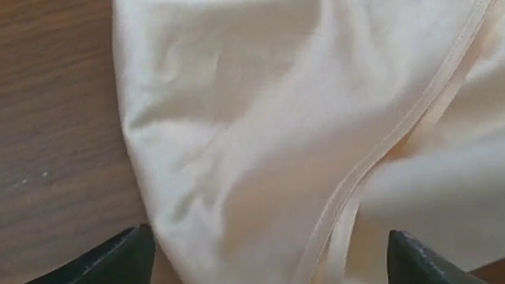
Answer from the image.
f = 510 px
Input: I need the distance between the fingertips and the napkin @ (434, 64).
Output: Around 0.158 meters to the napkin @ (434, 64).
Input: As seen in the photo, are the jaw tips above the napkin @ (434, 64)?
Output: No.
